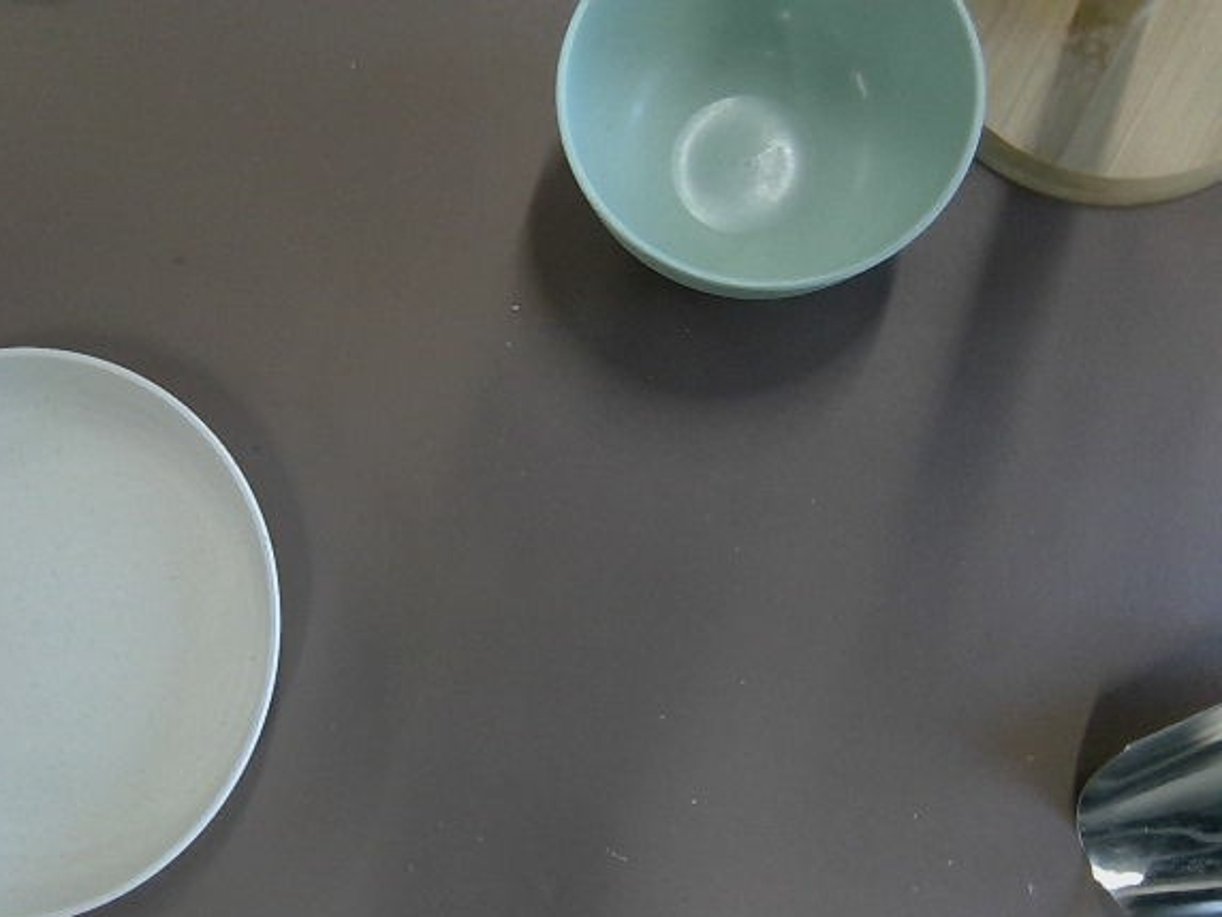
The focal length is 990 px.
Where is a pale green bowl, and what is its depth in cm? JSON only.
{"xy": [763, 148], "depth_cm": 36.2}
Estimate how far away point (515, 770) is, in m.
0.349
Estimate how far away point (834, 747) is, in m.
0.343
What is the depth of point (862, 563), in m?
0.350
